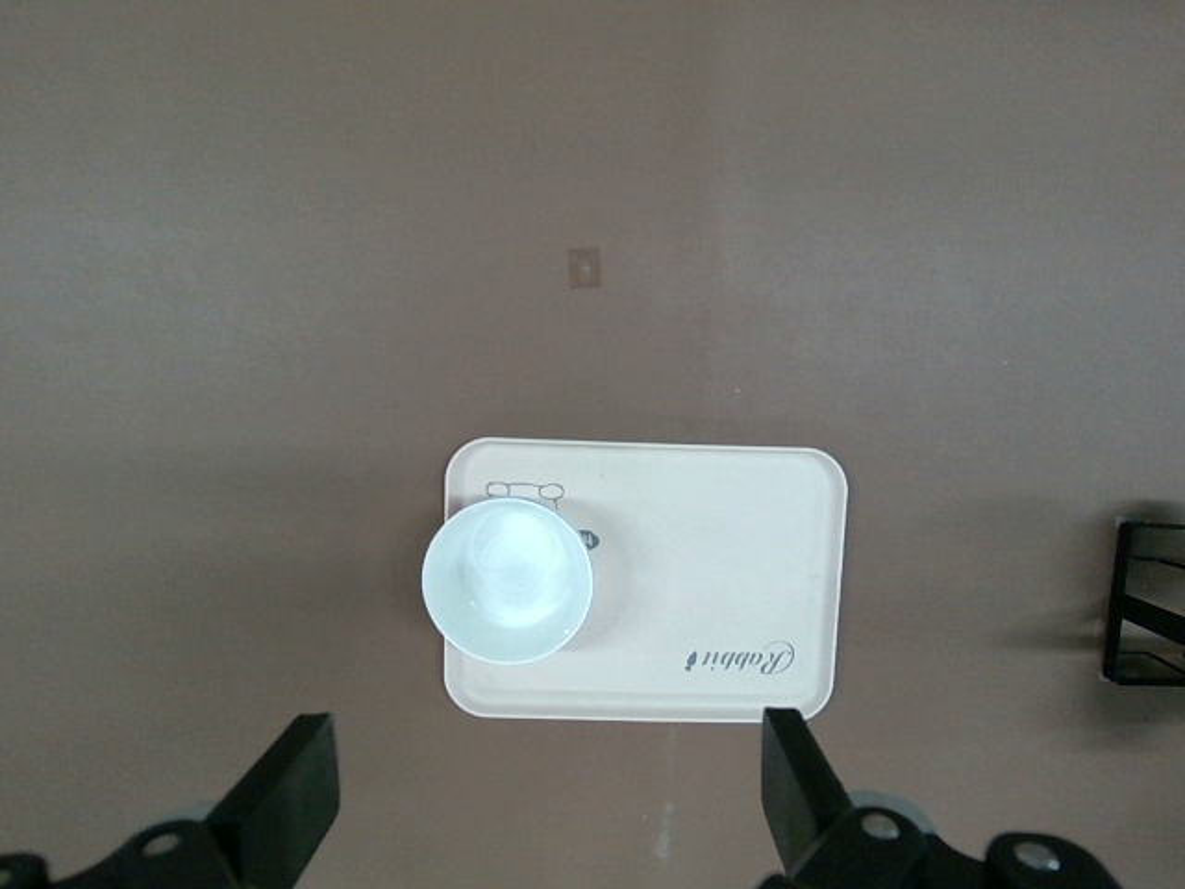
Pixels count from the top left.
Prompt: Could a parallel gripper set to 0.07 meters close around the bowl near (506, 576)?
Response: nope

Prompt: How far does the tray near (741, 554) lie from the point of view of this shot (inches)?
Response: 22.0 inches

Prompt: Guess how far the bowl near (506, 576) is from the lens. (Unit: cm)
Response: 54.3 centimeters

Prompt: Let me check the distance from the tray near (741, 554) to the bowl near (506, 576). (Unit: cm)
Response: 18.2 centimeters

